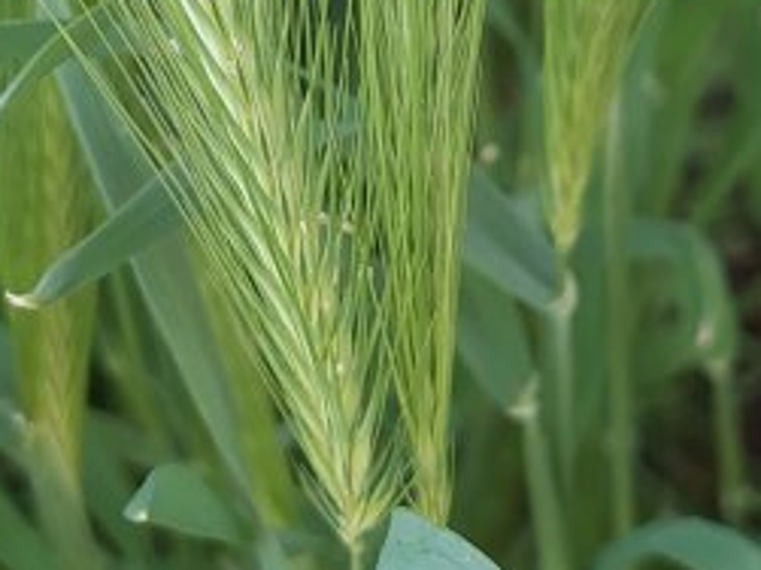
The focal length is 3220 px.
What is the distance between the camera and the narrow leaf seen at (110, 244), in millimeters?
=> The camera is 297 millimeters from the narrow leaf seen at (110, 244).
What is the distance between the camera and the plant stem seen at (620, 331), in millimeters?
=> The camera is 372 millimeters from the plant stem seen at (620, 331).
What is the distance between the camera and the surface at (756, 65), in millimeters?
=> The camera is 395 millimeters from the surface at (756, 65).
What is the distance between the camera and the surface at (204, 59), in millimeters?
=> The camera is 253 millimeters from the surface at (204, 59).
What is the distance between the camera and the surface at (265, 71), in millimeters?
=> The camera is 253 millimeters from the surface at (265, 71).
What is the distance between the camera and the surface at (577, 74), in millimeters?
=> The camera is 298 millimeters from the surface at (577, 74).
